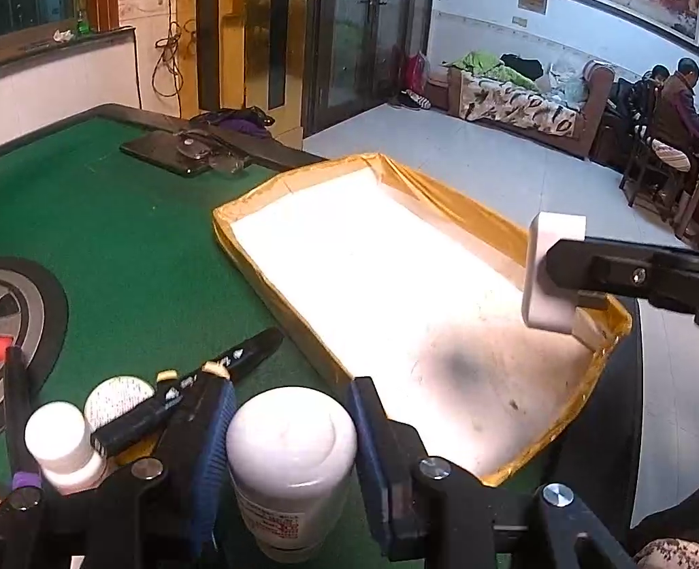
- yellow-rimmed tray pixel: (256, 269)
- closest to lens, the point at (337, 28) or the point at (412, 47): the point at (337, 28)
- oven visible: false
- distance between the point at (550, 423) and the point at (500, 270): 14 cm
